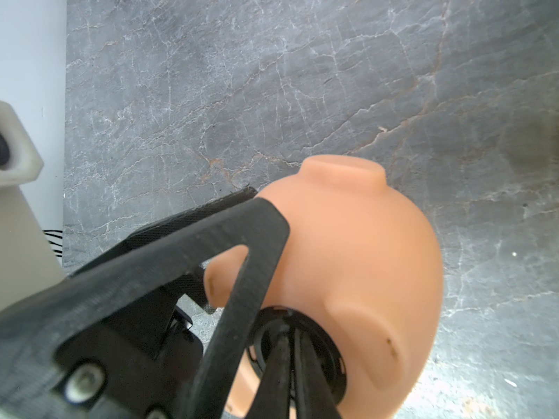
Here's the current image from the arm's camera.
**Question:** To get my fingers lined up with the black plug seen at (329, 347), which way and how far do I move sideways, in inches? Just the number. Use signs: + is right.
**Answer:** 0.5

